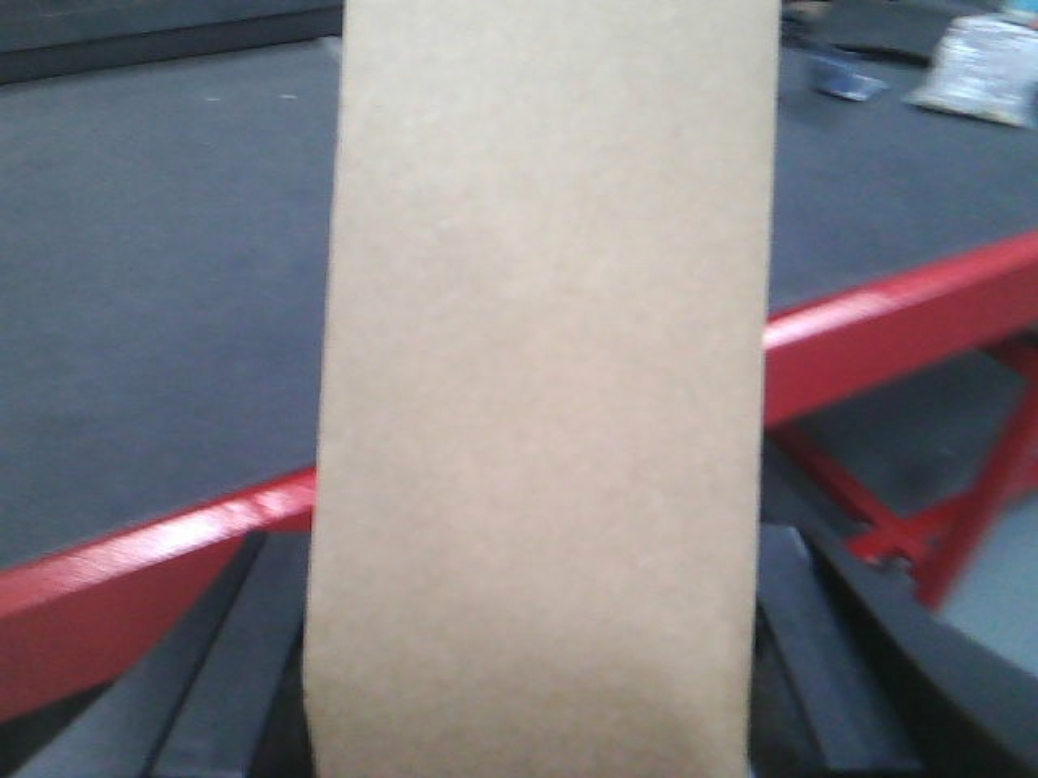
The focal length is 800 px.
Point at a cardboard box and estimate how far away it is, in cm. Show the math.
Location: (544, 357)
Endpoints: (322, 379), (763, 398)
Span in the image = √((763 - 322)² + (398 - 379)²) = 441 px
Physical span ≈ 4.7 cm
Depth = focal length × physical span / span in the image = 800 × 4.7 / 441 = 8.5 cm
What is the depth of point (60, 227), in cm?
73.8
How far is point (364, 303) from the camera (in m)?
0.084
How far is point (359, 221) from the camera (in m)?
0.085
